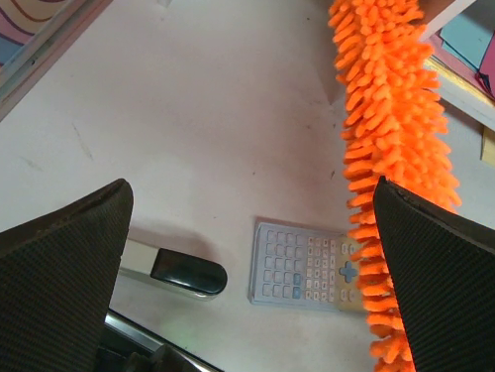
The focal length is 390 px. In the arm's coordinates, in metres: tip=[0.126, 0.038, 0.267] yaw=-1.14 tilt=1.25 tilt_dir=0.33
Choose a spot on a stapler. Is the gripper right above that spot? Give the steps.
Stapler: at (172, 270)
Where the gripper would land: (174, 247)
Error right in the image ≈ -0.005 m
Error up in the image ≈ -0.024 m
Image right, in the arm's axes = (cos(yaw), sin(yaw)) = (cos(-1.14), sin(-1.14)) = (0.418, -0.909)
Image up, in the arm's axes = (-sin(yaw), cos(yaw)) = (0.909, 0.418)
Move = error right * image right + error up * image up = -0.005 * (0.418, -0.909) + (-0.024) * (0.909, 0.418) = (-0.024, -0.005) m
New position = tip + move = (0.126, 0.038) + (-0.024, -0.005) = (0.102, 0.033) m
Distance to move = sqrt((-0.024)^2 + (-0.005)^2) = 0.025 m
Lined up (within 0.02 m)? 0.025 >= 0.02, so no
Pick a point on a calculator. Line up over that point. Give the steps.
Calculator: at (306, 265)
Where the gripper would land: (174, 247)
Error right in the image ≈ 0.134 m
Error up in the image ≈ -0.015 m
Image right, in the arm's axes = (cos(yaw), sin(yaw)) = (cos(-1.14), sin(-1.14)) = (0.418, -0.909)
Image up, in the arm's axes = (-sin(yaw), cos(yaw)) = (0.909, 0.418)
Move = error right * image right + error up * image up = 0.134 * (0.418, -0.909) + (-0.015) * (0.909, 0.418) = (0.042, -0.128) m
New position = tip + move = (0.126, 0.038) + (0.042, -0.128) = (0.168, -0.090) m
Distance to move = sqrt(0.042^2 + (-0.128)^2) = 0.135 m
Lined up before the move (within 0.02 m)? 0.135 >= 0.02, so no
